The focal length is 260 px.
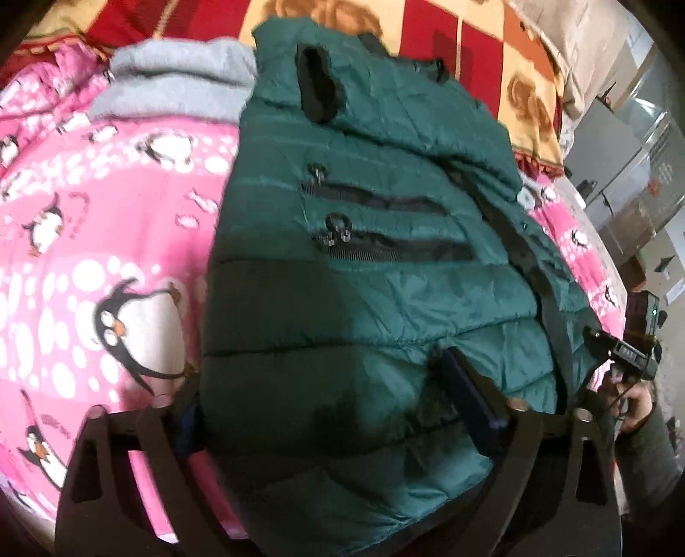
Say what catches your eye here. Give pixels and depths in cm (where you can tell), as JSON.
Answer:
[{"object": "grey garment", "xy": [180, 86], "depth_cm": 19.4}, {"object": "pink penguin blanket", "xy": [86, 240]}, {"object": "dark green quilted puffer jacket", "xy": [377, 240], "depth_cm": 13.5}]

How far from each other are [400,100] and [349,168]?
0.462ft

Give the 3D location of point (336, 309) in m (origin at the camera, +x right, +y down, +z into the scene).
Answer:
(-0.001, 0.011, 0.104)

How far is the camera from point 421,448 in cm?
8.4

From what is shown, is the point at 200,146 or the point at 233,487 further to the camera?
the point at 200,146

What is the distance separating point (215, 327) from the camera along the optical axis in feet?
0.29

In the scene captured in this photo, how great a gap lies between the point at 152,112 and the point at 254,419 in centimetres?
28.7

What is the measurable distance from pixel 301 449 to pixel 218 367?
0.04m

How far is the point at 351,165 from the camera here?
17.3 centimetres

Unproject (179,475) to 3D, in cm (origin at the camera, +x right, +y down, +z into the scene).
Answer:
(-3.9, 4.7, 4.2)

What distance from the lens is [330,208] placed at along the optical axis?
13.8cm

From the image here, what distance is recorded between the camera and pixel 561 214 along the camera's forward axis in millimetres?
436

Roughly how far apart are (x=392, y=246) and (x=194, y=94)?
264mm

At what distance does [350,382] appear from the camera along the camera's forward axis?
0.296 ft

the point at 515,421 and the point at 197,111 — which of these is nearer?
the point at 515,421

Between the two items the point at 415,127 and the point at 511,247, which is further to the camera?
the point at 415,127

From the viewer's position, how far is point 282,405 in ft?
0.26

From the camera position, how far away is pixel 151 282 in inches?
4.18
